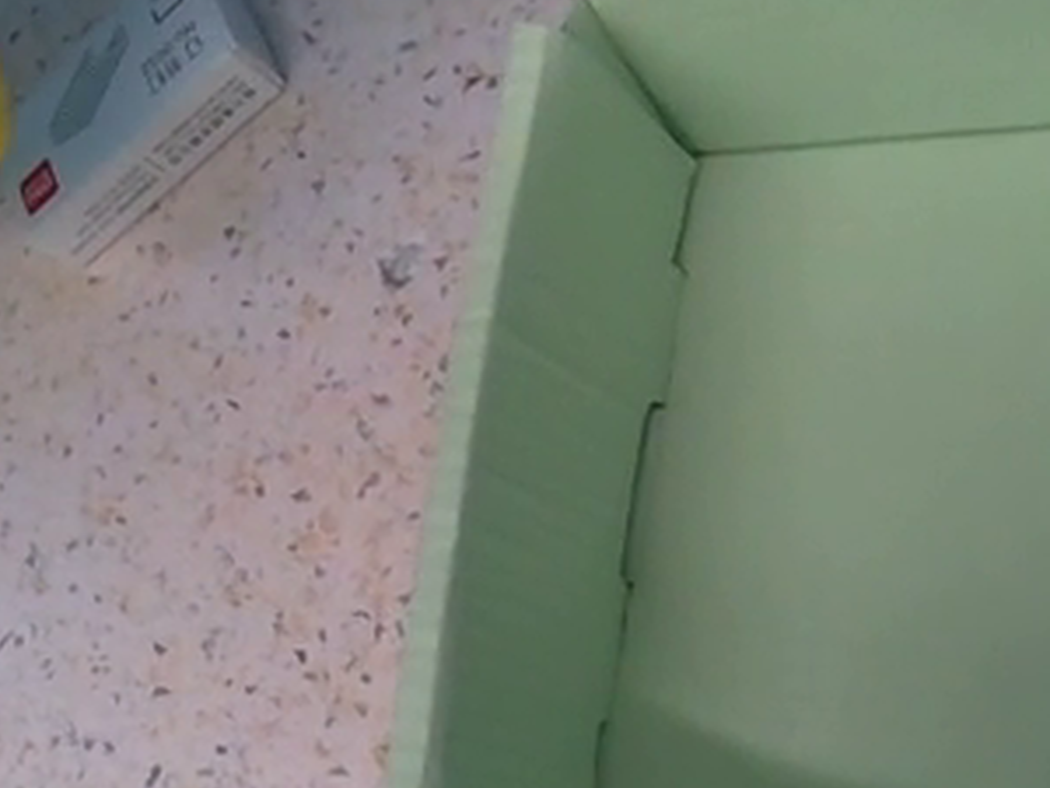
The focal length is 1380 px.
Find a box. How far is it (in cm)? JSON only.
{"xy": [162, 82], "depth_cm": 24.1}
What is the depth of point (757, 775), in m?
0.176
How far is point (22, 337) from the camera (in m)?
0.273
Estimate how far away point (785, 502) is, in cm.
18.1
